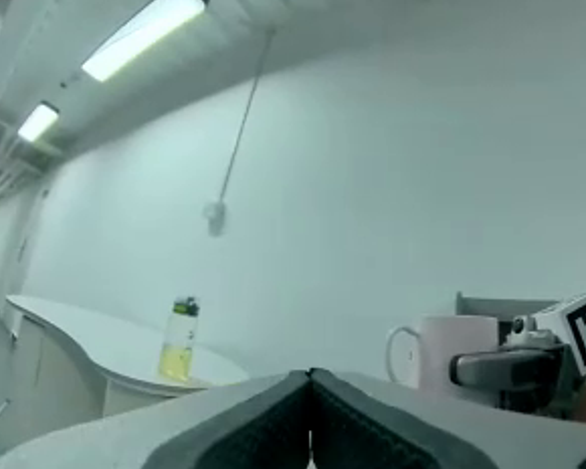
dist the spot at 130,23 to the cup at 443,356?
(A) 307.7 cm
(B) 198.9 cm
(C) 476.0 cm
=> B
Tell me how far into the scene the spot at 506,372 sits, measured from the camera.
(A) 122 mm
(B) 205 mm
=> B
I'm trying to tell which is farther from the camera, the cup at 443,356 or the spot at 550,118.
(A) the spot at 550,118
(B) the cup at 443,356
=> A
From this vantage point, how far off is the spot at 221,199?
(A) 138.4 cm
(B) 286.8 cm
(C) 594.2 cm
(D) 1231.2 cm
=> A
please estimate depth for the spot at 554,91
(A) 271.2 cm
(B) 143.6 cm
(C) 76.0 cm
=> C
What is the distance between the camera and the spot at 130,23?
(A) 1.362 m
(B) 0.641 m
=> A
